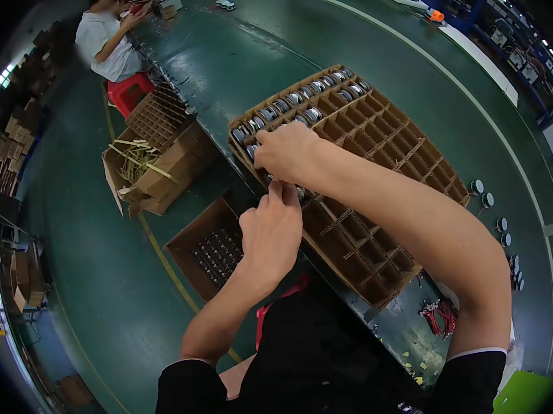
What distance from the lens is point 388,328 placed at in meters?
0.365

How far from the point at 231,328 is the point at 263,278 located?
10.0 cm

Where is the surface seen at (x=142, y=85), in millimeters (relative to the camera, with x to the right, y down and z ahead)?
(-914, -818, 1045)

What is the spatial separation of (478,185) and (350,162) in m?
0.567

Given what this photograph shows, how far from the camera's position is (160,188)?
3.045 feet

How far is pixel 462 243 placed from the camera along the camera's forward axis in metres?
0.133

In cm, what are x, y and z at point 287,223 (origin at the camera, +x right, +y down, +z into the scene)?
(1.4, 2.1, 27.3)

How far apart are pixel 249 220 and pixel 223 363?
1.096 metres

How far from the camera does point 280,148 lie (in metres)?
0.252

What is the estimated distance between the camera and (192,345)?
10.53 inches

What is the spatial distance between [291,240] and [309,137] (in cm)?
13.1

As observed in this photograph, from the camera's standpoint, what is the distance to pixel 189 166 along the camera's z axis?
3.297 feet

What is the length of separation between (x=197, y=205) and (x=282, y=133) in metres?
1.059

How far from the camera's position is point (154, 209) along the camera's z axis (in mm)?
1075

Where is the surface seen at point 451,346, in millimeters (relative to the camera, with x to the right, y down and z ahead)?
(190, 155, 131)

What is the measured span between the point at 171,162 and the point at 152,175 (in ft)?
0.375

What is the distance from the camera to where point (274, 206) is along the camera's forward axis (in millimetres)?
284

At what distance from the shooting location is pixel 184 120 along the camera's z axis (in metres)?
0.843
